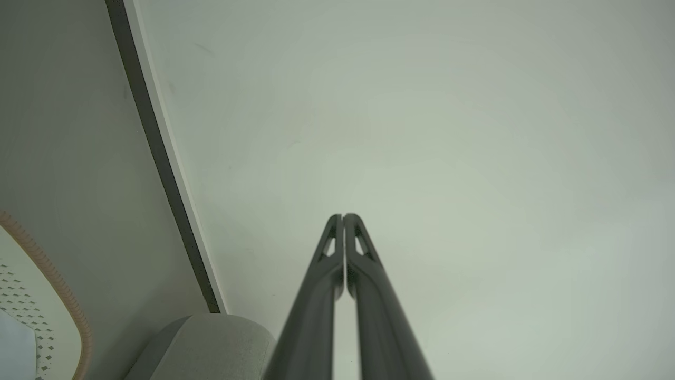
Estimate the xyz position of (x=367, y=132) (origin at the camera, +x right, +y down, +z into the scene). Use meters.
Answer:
(0.070, -0.165, 0.615)

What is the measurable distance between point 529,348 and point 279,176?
1.157 meters

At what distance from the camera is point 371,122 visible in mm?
603

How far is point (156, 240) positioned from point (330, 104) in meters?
0.581

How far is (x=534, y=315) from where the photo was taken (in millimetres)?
889

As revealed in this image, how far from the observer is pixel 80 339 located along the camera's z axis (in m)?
0.334

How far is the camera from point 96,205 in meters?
0.504

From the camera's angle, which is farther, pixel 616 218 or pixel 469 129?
pixel 616 218

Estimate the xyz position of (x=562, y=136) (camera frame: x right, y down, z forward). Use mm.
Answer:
(536, -157, 594)

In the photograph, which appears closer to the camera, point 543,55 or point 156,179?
point 543,55

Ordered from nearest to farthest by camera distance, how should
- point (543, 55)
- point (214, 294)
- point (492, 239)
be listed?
point (543, 55) < point (492, 239) < point (214, 294)

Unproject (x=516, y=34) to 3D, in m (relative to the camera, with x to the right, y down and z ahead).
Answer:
(0.363, -0.341, 0.505)

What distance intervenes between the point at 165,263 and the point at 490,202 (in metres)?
0.916

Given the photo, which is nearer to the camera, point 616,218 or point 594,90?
point 594,90

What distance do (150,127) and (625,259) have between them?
140.2cm

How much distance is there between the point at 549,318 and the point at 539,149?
67.3 centimetres

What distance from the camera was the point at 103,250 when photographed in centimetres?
51.9

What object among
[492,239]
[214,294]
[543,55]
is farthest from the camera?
[214,294]

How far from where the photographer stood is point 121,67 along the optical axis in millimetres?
544

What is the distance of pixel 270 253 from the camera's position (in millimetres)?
801

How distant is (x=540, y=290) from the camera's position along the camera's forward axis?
83.0 centimetres

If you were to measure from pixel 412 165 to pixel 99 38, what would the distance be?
731mm

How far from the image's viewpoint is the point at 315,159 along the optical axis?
2.137ft
